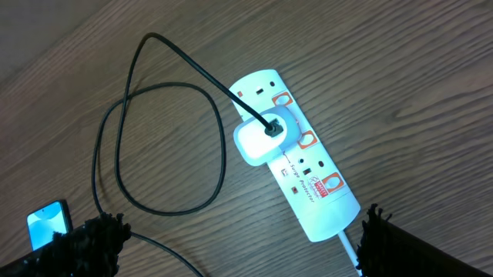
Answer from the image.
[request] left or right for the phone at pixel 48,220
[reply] left
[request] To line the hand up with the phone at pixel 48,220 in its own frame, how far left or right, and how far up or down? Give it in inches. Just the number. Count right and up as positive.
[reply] -12, -8
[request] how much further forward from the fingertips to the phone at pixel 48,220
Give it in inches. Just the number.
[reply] 9
